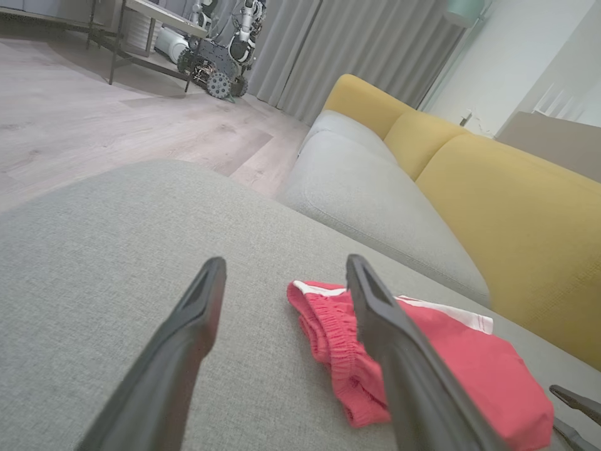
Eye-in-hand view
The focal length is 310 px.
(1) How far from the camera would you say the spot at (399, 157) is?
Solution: 208.8 cm
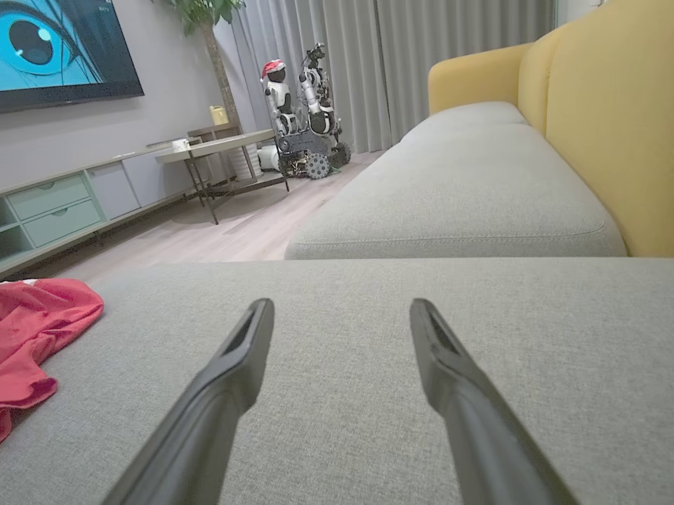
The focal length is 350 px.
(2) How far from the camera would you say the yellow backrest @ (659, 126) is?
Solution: 43.6 cm
